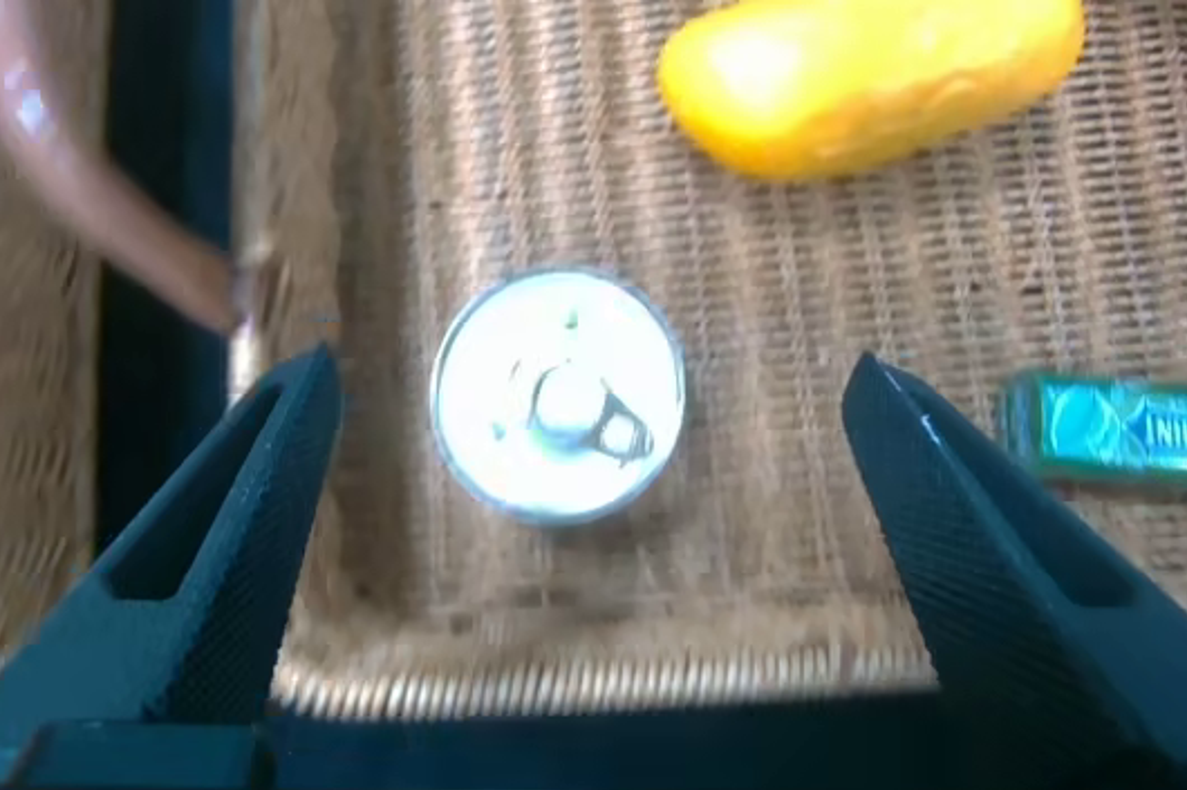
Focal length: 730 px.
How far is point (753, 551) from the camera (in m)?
0.222
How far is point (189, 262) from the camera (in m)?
0.152
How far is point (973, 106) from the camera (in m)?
0.201
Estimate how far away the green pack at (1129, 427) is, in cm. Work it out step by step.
Actual size: about 3.0 cm
Edges: (1125, 485), (1133, 380)
Apparent size = sqrt((1133 - 1125)^2 + (485 - 380)^2) = 105 px
Depth = focal length * actual size / apparent size = 730 * 3.0 / 105 = 20.9 cm
